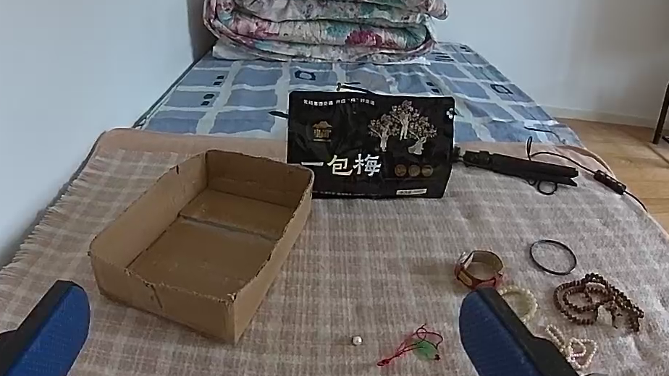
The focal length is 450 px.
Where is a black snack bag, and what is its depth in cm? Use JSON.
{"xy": [362, 143], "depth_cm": 60.9}
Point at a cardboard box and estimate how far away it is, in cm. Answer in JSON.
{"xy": [197, 251], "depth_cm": 51.7}
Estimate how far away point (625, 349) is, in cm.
33.5
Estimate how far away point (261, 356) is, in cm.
38.5
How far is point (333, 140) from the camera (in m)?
0.61
